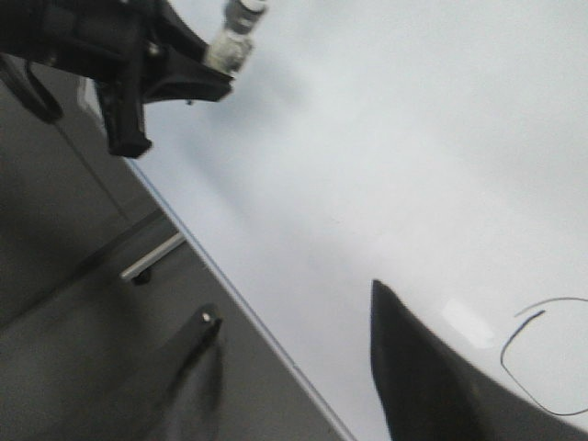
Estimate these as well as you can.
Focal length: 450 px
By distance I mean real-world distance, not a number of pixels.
As the crow flies, the spot at pixel [208, 342] to the spot at pixel [371, 384] is 39 cm.
Weighing the spot at pixel [286, 105] against the spot at pixel [266, 295] for camera distance, the nearer is the spot at pixel [286, 105].
Out of the spot at pixel [371, 384] and the spot at pixel [218, 89], closest to the camera is the spot at pixel [218, 89].
Measured from the camera, the closer of the spot at pixel [112, 223] and the spot at pixel [208, 342] is the spot at pixel [208, 342].
Along the camera's viewing axis, the spot at pixel [465, 407] is 7 cm out.
From the spot at pixel [465, 407] to the spot at pixel [218, 89] it is 31 cm.
A string stretched from the spot at pixel [112, 223] to the spot at pixel [286, 105] would measure 96 cm.
